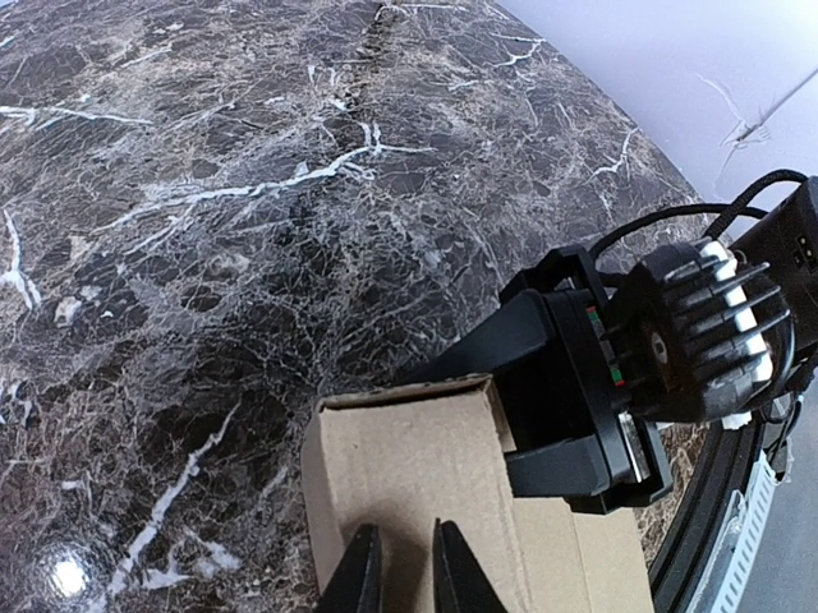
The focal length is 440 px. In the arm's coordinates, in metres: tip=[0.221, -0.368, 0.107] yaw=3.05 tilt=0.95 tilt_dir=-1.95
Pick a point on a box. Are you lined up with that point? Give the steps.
Box: at (399, 459)
Going straight down, the gripper lands at: (325, 529)
Offset right in the picture: about 0.000 m
Offset up in the picture: about 0.020 m
Picture right, in the arm's axes = (cos(yaw), sin(yaw)) = (cos(3.05), sin(3.05)) = (-0.996, 0.091)
Picture up, in the arm's axes = (-sin(yaw), cos(yaw)) = (-0.091, -0.996)
Move = offset right * picture right + offset up * picture up = 0.000 * (-0.996, 0.091) + 0.020 * (-0.091, -0.996) = (-0.002, -0.020) m
New position = tip + move = (0.221, -0.368) + (-0.002, -0.020) = (0.219, -0.388) m
Length of the move = sqrt((-0.002)^2 + (-0.020)^2) = 0.02010 m
Lined up (within 0.02 m)? 0.02010 >= 0.02, so no
